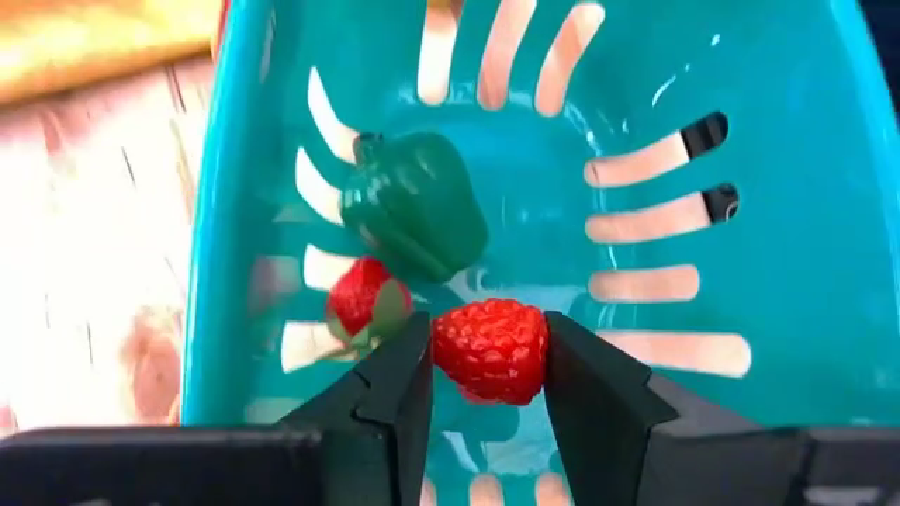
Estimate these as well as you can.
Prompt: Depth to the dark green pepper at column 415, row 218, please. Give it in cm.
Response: ~16.2 centimeters.

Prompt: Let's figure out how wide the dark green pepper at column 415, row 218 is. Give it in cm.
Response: ~4.8 centimeters.

